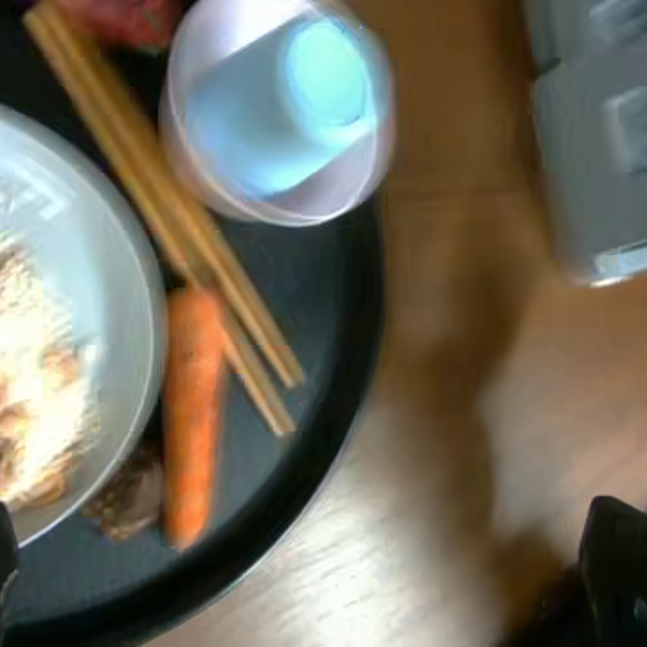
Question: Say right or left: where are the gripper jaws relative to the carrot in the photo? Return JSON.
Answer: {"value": "right"}

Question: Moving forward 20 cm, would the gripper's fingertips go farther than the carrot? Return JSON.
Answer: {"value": true}

